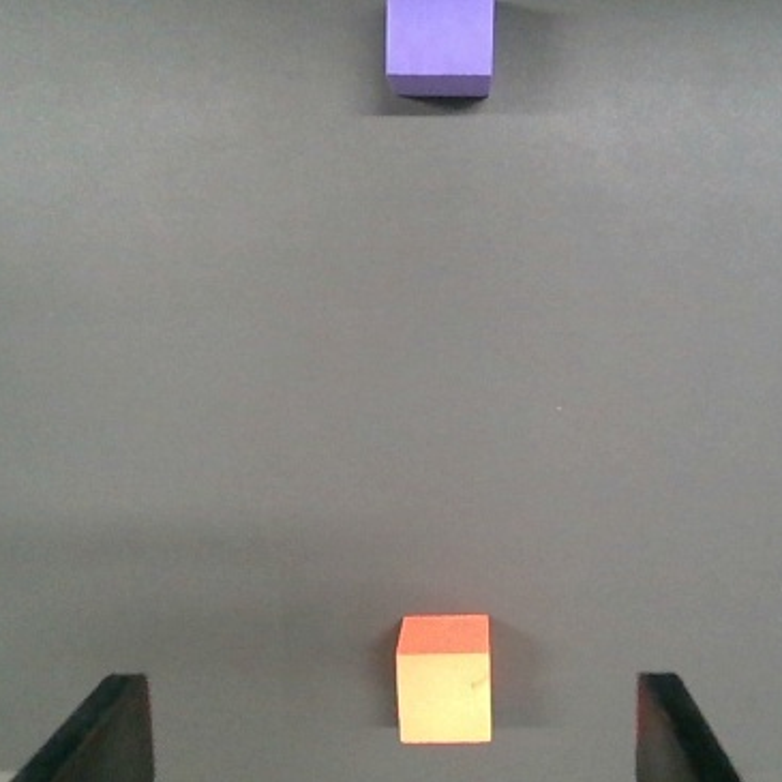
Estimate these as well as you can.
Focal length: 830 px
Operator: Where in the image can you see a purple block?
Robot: (444,26)
